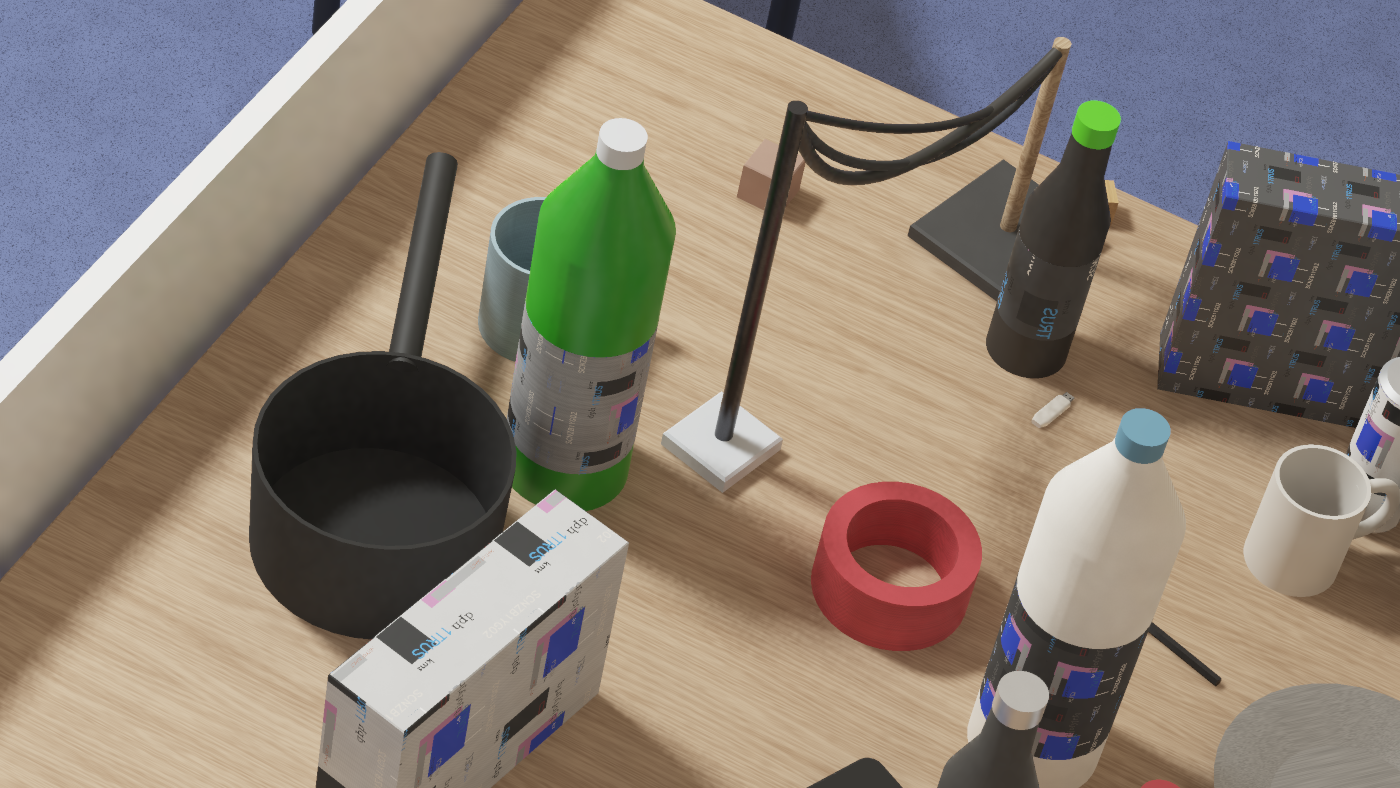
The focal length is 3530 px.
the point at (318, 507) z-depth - 235 cm
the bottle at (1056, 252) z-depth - 244 cm
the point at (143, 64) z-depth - 378 cm
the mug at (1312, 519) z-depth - 237 cm
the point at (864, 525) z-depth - 238 cm
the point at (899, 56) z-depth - 396 cm
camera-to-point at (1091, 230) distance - 243 cm
